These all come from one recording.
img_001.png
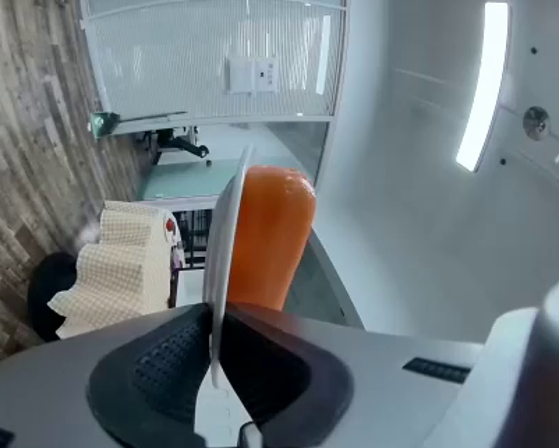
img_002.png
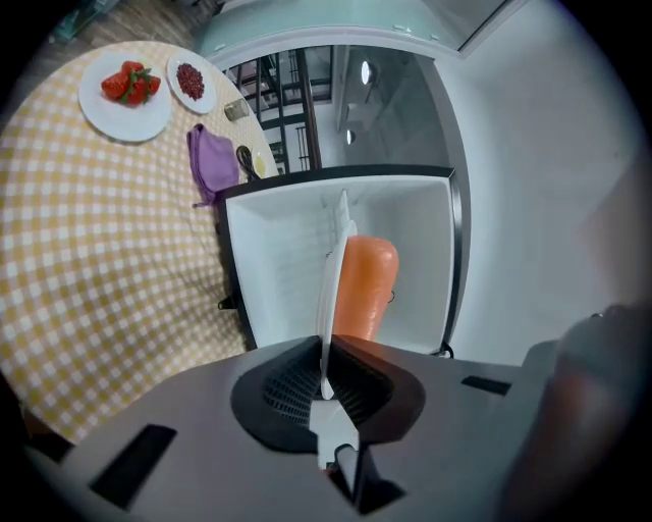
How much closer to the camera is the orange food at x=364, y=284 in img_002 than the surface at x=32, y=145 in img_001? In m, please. 0.4m.
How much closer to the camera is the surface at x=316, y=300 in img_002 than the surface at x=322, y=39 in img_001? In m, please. 1.0m.
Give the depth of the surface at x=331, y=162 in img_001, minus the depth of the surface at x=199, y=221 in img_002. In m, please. 2.1m.
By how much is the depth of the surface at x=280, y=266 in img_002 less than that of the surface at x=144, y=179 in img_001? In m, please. 1.9m.
